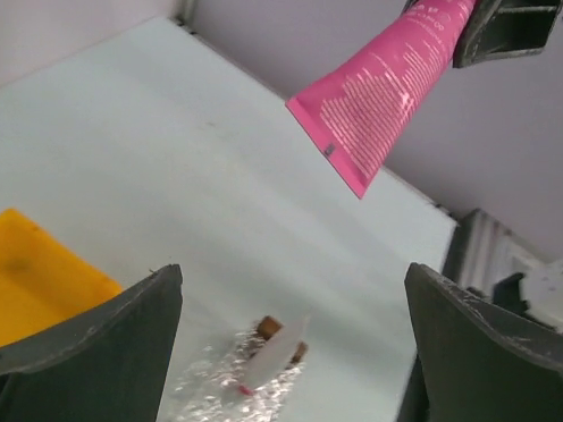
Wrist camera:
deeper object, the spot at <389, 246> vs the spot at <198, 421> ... spot at <389, 246>
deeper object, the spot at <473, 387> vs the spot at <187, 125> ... spot at <187, 125>
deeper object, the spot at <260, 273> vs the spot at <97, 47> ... spot at <97, 47>
